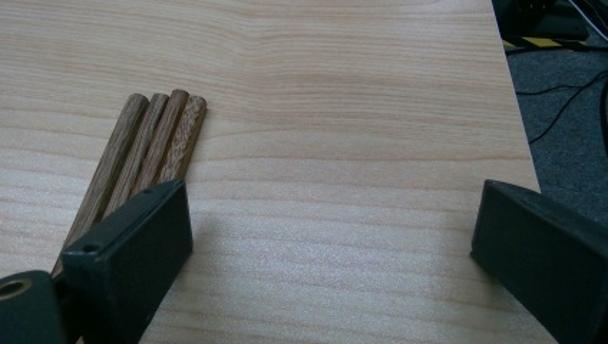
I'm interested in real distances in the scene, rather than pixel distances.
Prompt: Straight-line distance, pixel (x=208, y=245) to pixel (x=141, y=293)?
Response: 37 millimetres.

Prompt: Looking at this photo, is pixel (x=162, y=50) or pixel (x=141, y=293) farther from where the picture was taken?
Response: Pixel (x=162, y=50).

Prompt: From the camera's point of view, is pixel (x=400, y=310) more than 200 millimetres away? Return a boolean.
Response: False

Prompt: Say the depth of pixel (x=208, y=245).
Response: 98 millimetres.

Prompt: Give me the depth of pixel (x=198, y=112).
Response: 115 millimetres.

